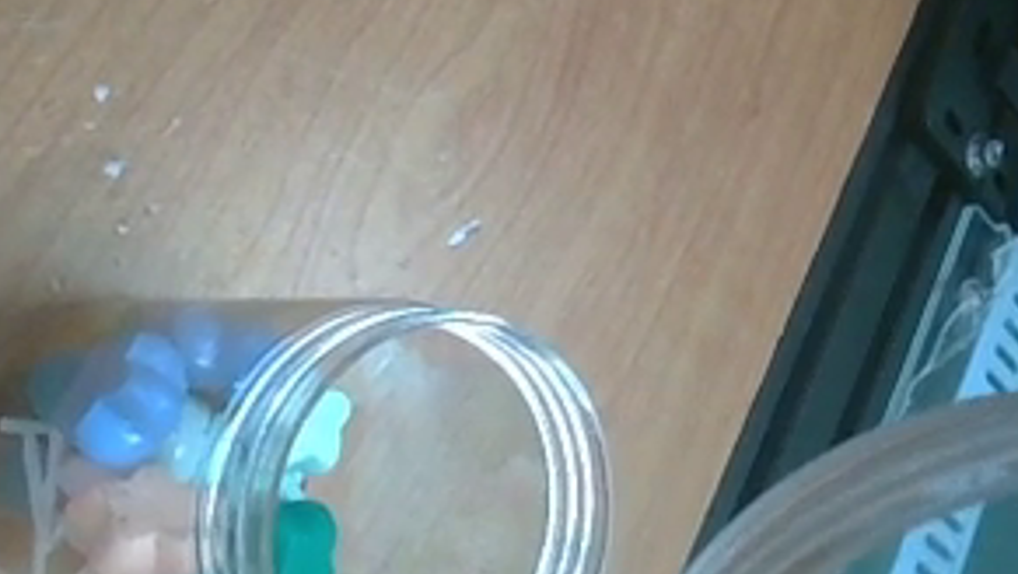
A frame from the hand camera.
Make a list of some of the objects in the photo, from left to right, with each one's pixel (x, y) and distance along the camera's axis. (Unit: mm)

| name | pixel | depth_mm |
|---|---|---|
| blue plastic toy | [127, 400] | 227 |
| blue plastic toy | [218, 351] | 230 |

